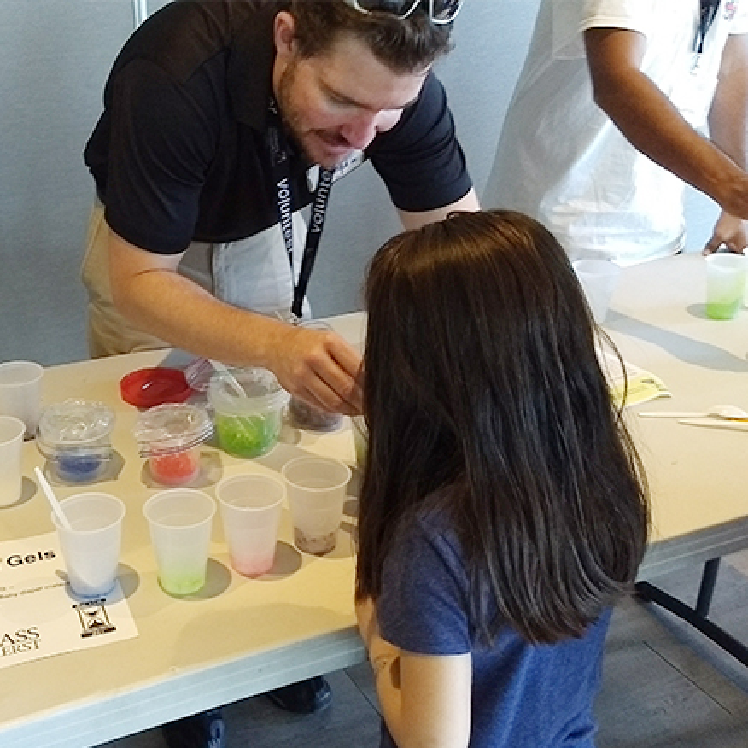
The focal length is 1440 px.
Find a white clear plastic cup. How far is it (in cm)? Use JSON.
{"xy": [181, 537], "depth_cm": 127.1}
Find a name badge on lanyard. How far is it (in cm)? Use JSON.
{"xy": [286, 205], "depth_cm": 172.0}
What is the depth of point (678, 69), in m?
1.983
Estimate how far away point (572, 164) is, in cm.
200.3
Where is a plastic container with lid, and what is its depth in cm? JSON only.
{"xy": [248, 412], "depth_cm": 150.7}
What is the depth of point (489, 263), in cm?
116.3
